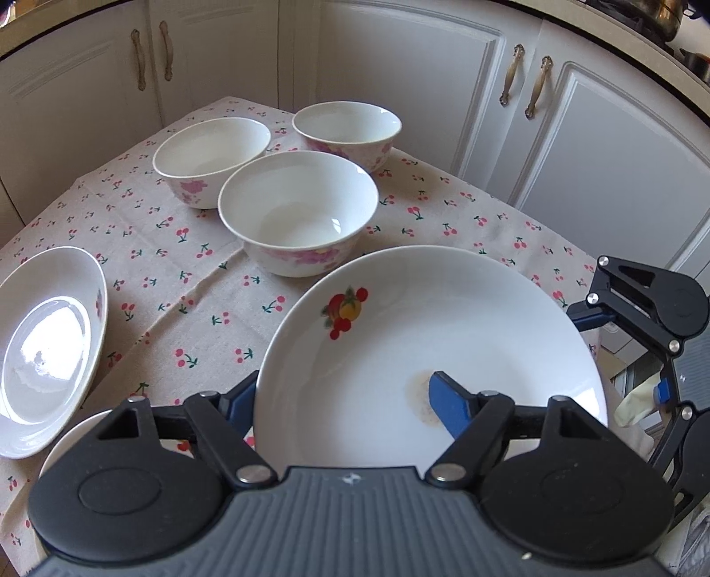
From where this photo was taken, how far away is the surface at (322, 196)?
About 10.3 inches from the camera.

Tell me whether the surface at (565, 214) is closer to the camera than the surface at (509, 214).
no

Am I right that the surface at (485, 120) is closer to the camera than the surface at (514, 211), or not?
no

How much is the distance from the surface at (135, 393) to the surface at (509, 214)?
The distance is about 14.6 inches.

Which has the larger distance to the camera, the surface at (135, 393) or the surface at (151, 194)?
I'd go with the surface at (151, 194).

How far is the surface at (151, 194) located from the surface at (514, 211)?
About 15.3 inches, straight-line.

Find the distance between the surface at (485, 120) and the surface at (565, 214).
~10.6 inches

